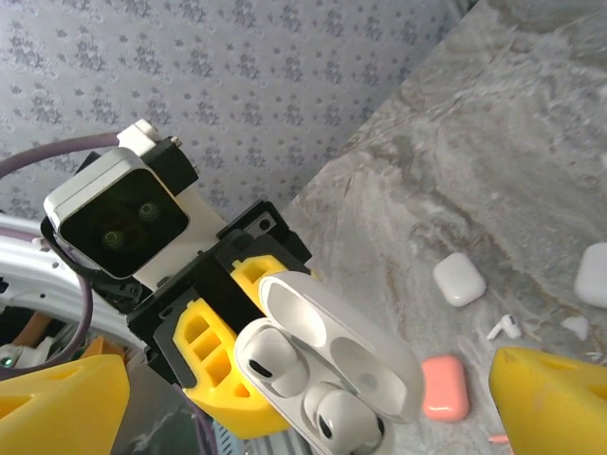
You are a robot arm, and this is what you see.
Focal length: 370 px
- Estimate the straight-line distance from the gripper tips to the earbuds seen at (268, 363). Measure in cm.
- around 2.7 centimeters
